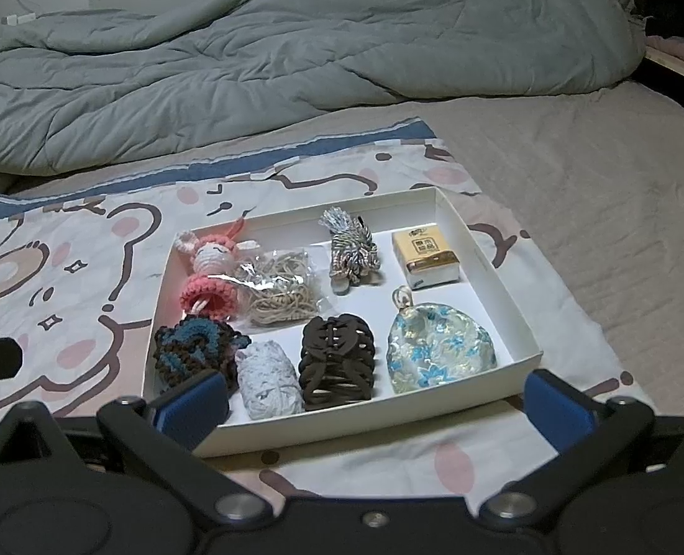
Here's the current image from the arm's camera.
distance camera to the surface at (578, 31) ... 863 mm
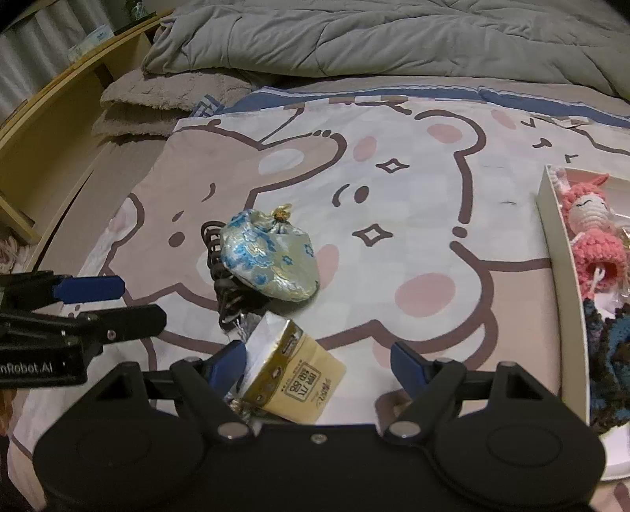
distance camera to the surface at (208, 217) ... 351 mm
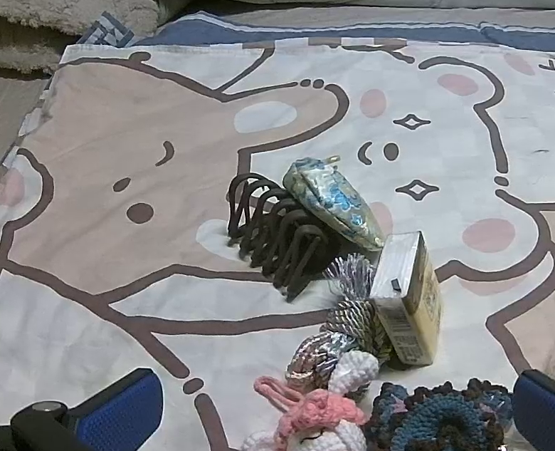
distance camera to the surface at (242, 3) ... 796 mm
